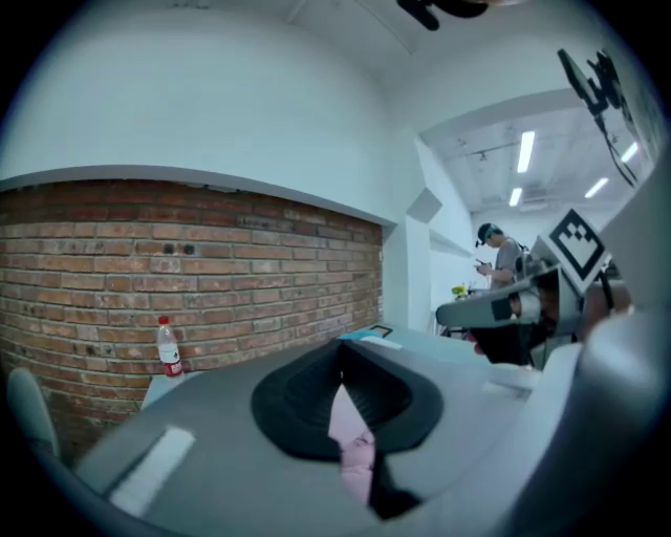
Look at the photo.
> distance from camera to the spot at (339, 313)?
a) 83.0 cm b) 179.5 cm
a) 83.0 cm
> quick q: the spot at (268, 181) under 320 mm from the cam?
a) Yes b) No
b) No
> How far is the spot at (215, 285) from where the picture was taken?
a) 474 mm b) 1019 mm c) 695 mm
a) 474 mm
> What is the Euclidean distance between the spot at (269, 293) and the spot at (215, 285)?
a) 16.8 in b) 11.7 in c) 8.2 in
c) 8.2 in
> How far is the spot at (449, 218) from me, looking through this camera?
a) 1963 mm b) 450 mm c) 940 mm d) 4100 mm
a) 1963 mm
